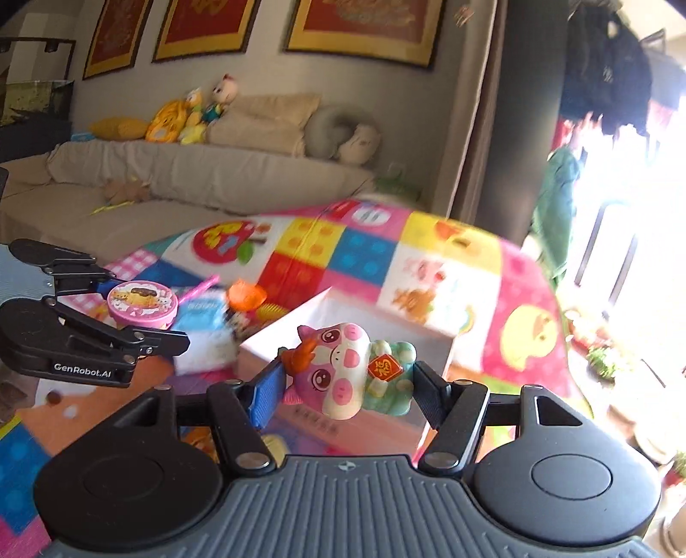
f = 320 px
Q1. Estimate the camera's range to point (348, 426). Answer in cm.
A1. around 26.3 centimetres

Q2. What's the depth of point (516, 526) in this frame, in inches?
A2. around 1.4 inches

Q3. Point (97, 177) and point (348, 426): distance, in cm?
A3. around 190.7 centimetres

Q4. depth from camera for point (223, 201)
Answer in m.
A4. around 1.224 metres

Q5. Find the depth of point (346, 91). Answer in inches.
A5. around 47.2 inches

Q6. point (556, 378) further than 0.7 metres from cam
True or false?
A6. false

